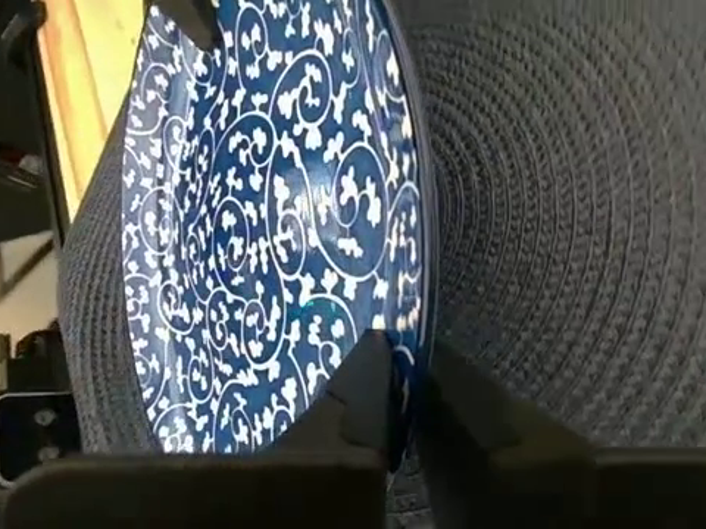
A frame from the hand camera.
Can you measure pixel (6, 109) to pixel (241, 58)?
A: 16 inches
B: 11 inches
A

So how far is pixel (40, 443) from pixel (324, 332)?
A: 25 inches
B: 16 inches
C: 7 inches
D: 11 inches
C

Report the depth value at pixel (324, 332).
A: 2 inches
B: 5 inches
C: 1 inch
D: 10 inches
B

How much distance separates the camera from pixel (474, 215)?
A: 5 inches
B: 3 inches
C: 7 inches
C

